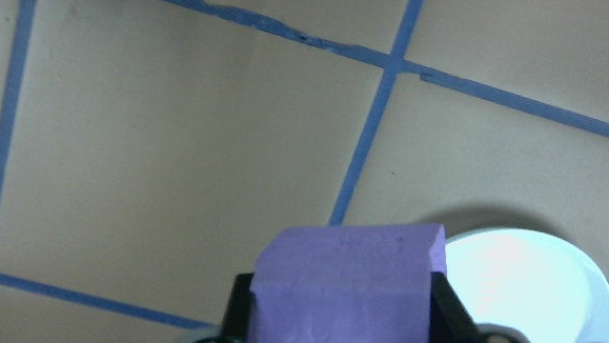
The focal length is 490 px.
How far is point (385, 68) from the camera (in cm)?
33.7
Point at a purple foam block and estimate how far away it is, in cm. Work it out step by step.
Pixel: (343, 293)
Edge pixels: (255, 299), (429, 299)
Size in the image = 429 - 255 = 174 px
Physical size ~ 4.9 cm
Depth = focal length * physical size / size in the image = 490 * 4.9 / 174 = 13.8 cm
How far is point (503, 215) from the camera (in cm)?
37.0
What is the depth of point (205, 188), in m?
0.355
